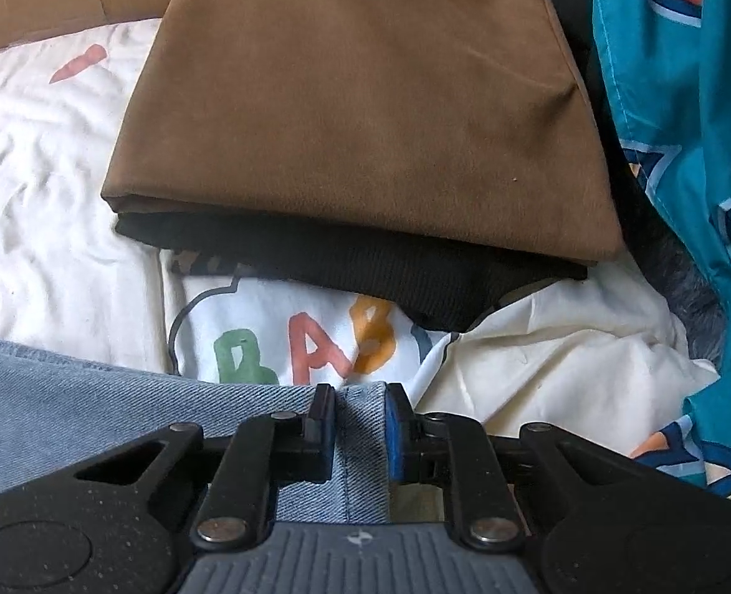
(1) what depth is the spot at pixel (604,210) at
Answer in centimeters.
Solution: 22 cm
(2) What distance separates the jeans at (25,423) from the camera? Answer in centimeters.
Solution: 18 cm
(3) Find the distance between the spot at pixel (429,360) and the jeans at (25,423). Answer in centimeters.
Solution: 21 cm
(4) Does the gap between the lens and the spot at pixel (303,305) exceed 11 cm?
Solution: Yes
